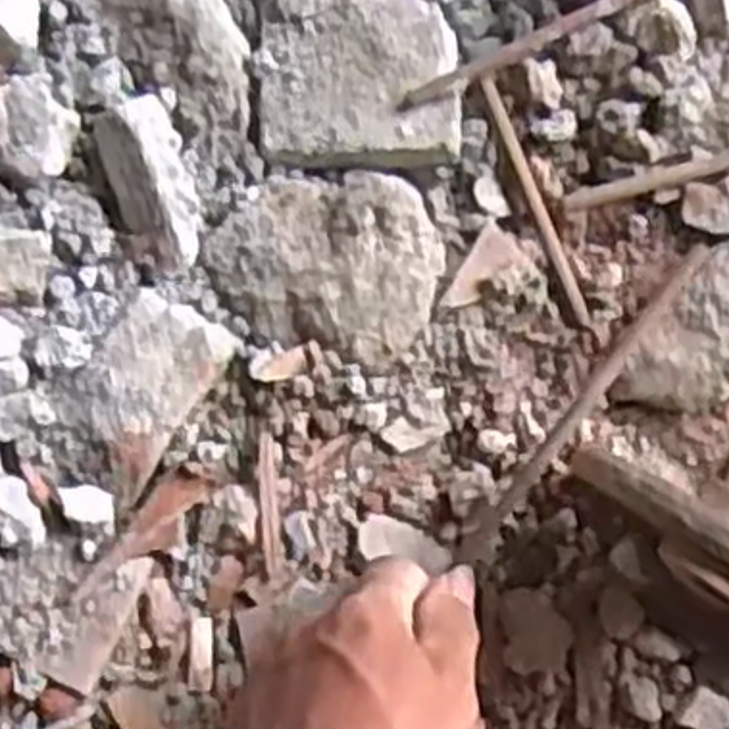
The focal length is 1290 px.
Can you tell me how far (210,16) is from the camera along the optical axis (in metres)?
0.533

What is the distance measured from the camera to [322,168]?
54.4 centimetres

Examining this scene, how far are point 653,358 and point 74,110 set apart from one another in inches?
10.14

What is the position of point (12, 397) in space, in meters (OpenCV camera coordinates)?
(-0.139, 0.013, 0.499)

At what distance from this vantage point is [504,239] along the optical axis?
0.538 m

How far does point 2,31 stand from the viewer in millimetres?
508

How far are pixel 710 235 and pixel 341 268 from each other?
15.2 centimetres

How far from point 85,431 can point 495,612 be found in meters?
0.176

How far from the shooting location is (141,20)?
539 mm

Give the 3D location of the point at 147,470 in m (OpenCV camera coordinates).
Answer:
(-0.086, 0.042, 0.505)

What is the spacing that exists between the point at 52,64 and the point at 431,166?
0.536 feet

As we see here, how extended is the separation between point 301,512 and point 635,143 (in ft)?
0.658

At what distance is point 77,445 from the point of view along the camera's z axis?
0.506 metres

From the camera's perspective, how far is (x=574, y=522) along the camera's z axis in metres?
0.516

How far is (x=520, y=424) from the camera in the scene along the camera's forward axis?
20.72 inches

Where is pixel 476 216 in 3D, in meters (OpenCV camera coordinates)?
(0.045, -0.061, 0.542)

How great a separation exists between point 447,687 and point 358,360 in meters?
0.144

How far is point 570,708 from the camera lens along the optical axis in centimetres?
50.8
